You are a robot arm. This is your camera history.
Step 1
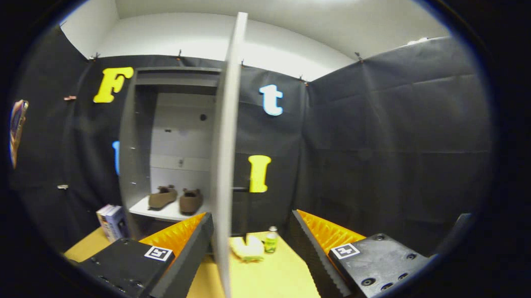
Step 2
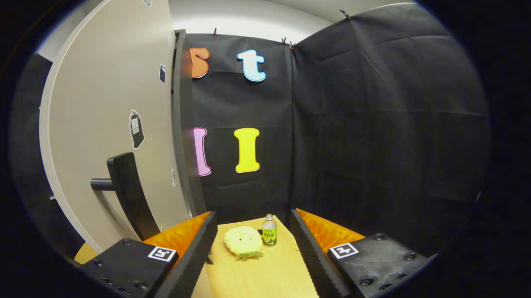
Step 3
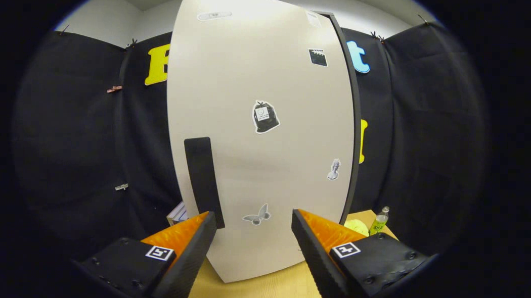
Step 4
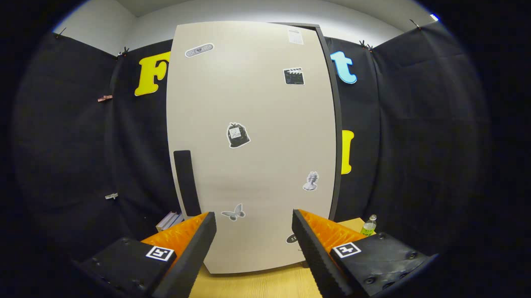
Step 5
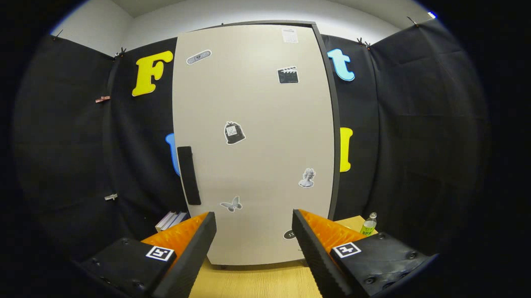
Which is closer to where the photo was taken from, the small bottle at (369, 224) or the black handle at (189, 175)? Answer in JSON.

{"result": "black handle"}

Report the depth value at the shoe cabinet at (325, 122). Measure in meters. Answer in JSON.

{"result_m": 0.337}

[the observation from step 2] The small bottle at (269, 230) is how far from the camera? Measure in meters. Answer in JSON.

{"result_m": 0.591}

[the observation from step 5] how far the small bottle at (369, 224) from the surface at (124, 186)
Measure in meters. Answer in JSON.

{"result_m": 1.319}

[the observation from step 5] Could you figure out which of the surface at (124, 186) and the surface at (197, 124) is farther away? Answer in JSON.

{"result": "surface at (124, 186)"}

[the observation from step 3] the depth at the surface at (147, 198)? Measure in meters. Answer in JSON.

{"result_m": 0.820}

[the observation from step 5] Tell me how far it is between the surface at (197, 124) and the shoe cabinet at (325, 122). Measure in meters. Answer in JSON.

{"result_m": 0.276}

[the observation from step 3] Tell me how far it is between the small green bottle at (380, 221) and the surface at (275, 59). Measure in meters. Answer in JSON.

{"result_m": 0.748}

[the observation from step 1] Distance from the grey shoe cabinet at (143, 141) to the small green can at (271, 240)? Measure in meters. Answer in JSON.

{"result_m": 0.795}

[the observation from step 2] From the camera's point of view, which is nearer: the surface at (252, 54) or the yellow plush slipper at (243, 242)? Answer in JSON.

{"result": "yellow plush slipper at (243, 242)"}

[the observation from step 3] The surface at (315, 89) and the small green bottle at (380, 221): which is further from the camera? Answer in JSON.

{"result": "small green bottle at (380, 221)"}

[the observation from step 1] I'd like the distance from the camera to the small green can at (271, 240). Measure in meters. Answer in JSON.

{"result_m": 0.688}

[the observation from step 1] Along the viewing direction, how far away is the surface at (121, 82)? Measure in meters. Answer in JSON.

{"result_m": 0.700}

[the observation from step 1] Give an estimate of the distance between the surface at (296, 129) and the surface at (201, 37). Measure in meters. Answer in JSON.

{"result_m": 1.166}

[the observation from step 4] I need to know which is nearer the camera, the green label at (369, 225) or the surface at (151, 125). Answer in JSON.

{"result": "green label at (369, 225)"}

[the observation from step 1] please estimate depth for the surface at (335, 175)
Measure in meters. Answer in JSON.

{"result_m": 0.930}

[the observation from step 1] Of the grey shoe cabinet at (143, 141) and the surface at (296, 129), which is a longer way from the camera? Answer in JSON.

{"result": "surface at (296, 129)"}

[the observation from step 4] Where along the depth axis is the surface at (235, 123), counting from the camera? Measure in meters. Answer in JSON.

{"result_m": 0.312}

